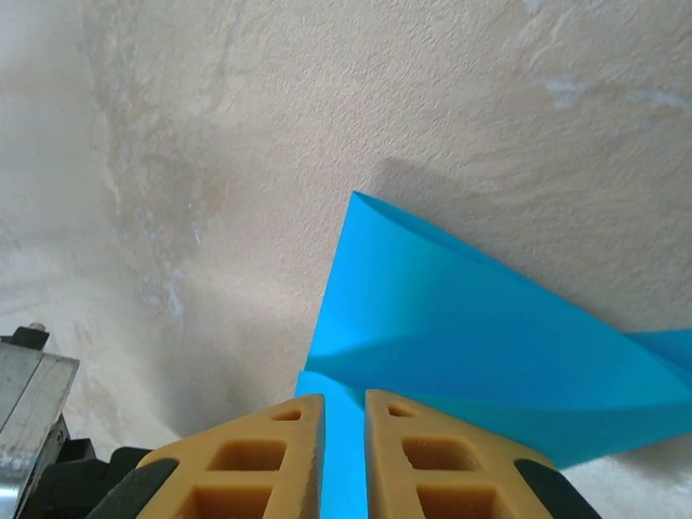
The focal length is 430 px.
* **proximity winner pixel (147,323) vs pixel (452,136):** pixel (452,136)
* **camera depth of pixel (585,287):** 8.2 centimeters
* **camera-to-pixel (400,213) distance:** 10.3 centimeters
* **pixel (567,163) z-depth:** 7.9 centimeters
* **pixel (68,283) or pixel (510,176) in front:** pixel (510,176)
